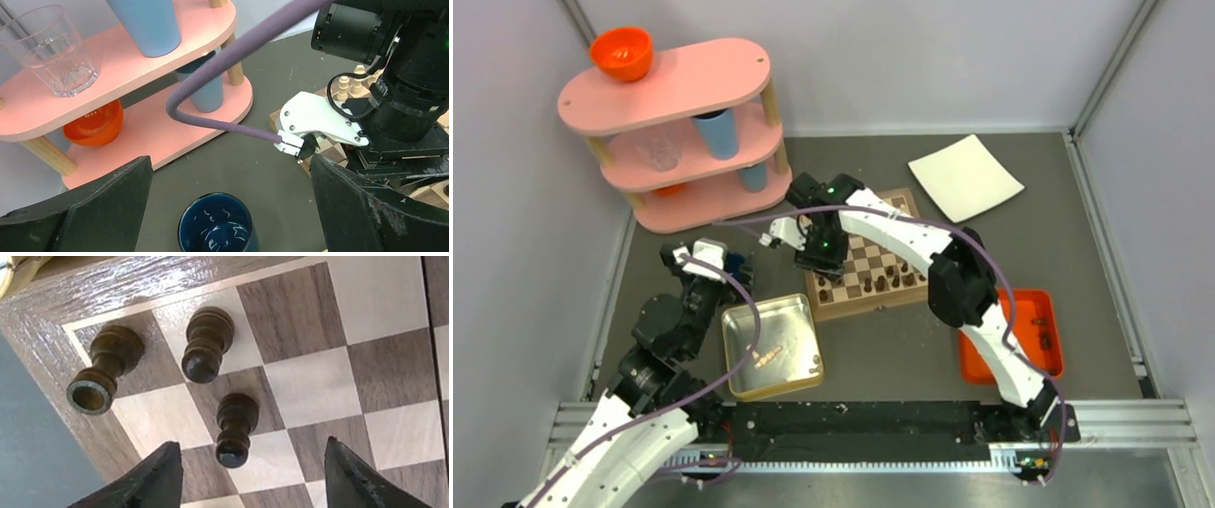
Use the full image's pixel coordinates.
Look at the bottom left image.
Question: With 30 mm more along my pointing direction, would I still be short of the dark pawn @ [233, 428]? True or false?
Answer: False

